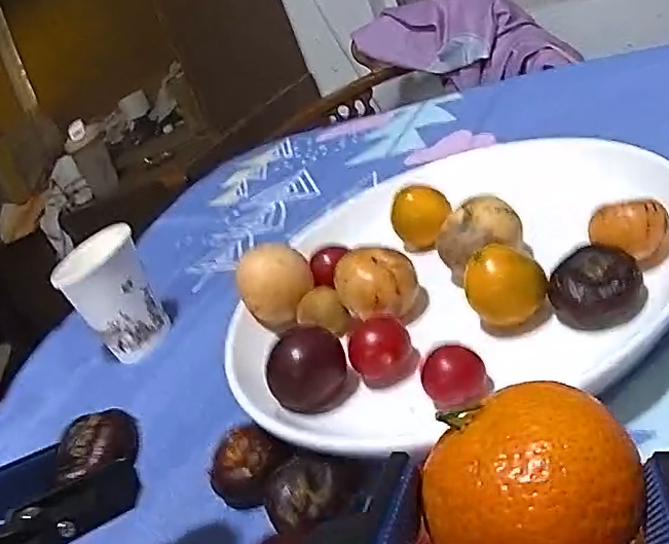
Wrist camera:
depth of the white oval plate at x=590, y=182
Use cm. about 35.0 centimetres
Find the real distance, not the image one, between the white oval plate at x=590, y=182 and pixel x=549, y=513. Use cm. about 29.4 centimetres
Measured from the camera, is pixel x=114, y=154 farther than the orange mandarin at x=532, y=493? yes
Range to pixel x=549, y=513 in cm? about 9.7 centimetres
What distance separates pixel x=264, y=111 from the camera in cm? about 142.7 centimetres
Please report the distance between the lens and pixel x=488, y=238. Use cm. about 31.3 centimetres
